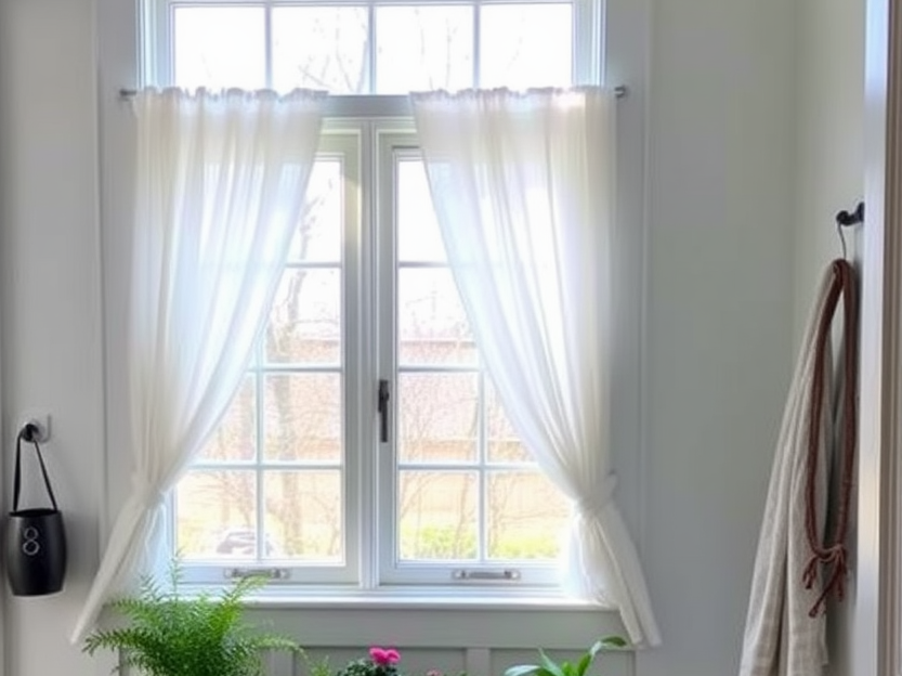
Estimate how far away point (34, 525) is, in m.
2.639
